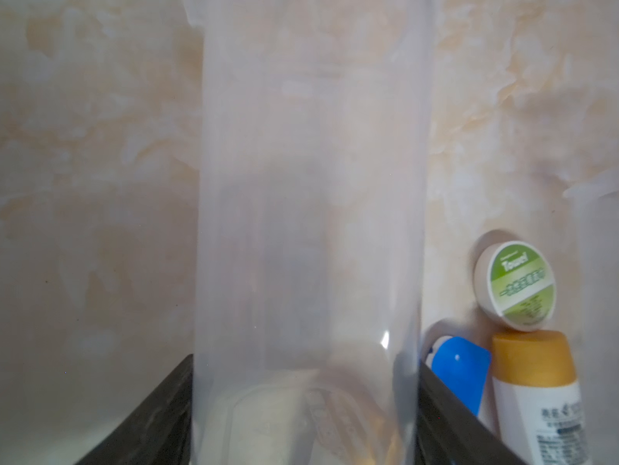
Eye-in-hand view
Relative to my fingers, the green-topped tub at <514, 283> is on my right.
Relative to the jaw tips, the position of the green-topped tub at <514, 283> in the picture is higher.
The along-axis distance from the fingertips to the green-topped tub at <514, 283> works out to 5.1 cm.
